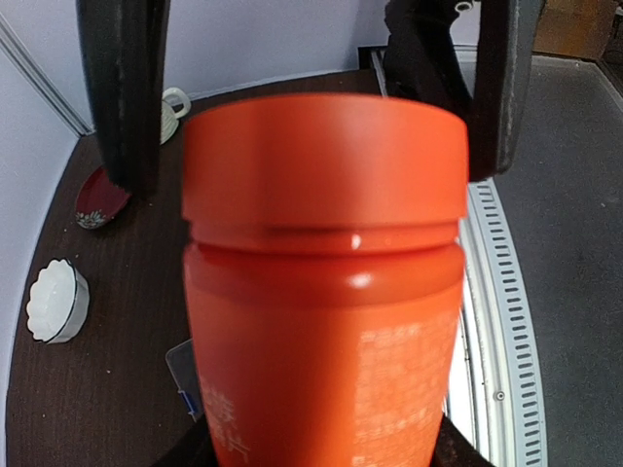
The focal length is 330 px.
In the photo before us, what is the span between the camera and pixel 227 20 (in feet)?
1.583

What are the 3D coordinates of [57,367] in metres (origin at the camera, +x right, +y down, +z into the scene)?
(-0.415, 0.195, 0.378)

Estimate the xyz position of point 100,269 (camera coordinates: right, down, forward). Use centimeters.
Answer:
(-35.0, 4.2, 44.1)

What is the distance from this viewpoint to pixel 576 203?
364 mm

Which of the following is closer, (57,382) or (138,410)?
(138,410)

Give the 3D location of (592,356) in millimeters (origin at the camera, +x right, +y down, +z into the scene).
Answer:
(320, 133, 279)

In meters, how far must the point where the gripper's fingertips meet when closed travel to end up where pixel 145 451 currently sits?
0.373

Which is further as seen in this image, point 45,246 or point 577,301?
point 45,246

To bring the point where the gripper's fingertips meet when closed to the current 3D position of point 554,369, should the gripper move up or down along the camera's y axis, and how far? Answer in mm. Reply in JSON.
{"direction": "down", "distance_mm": 88}

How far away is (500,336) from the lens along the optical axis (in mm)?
315

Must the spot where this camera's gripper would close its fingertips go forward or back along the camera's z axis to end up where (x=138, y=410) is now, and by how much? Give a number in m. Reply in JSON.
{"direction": "forward", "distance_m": 0.245}

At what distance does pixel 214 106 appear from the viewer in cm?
56.3

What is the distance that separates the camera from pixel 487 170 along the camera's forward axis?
70mm

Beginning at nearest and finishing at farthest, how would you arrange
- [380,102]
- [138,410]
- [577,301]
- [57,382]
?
[380,102] → [577,301] → [138,410] → [57,382]

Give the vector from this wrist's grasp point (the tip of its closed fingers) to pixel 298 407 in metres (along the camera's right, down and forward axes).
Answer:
(-0.004, -0.032, -0.054)

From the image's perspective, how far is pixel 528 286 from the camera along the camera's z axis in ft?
1.091

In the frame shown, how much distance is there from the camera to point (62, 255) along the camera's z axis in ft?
1.550

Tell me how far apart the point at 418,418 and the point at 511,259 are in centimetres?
37.3

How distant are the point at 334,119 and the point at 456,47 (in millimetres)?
677

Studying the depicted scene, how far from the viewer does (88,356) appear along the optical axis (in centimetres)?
38.0

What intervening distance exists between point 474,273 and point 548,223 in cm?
13.7

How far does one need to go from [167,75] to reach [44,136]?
1.123 ft

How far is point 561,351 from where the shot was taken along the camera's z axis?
29.2cm

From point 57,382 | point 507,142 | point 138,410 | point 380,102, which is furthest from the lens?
point 57,382

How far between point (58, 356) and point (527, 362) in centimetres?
65.1

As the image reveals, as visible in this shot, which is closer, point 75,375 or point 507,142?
point 507,142

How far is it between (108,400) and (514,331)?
1.702 ft
